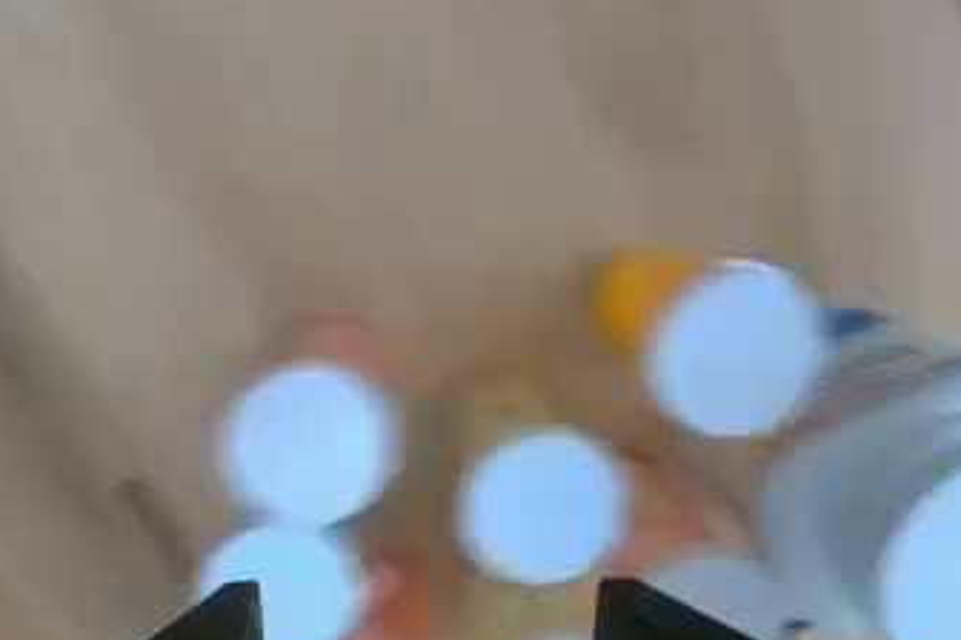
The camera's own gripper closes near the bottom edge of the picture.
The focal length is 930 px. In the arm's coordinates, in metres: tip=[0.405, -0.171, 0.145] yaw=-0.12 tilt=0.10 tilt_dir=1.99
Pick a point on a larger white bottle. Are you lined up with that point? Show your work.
Larger white bottle: at (953, 518)
Where the gripper would land: (427, 420)
Offset right in the image: about 0.068 m
Offset up in the image: about 0.007 m (as if seen from straight overhead; perspective puts the point's pixel below the landing spot)
Image right, in the arm's axes = (cos(yaw), sin(yaw)) = (cos(-0.12), sin(-0.12)) = (0.993, -0.120)
Image up, in the arm's axes = (-sin(yaw), cos(yaw)) = (0.120, 0.993)
Move = offset right * image right + offset up * image up = 0.068 * (0.993, -0.120) + 0.007 * (0.120, 0.993) = (0.068, -0.001) m
Target = tip + move = (0.405, -0.171) + (0.068, -0.001) = (0.473, -0.172) m
Distance to move = sqrt(0.068^2 + (-0.001)^2) = 0.068 m
Lined up (within 0.02 m)? 0.068 >= 0.02, so no
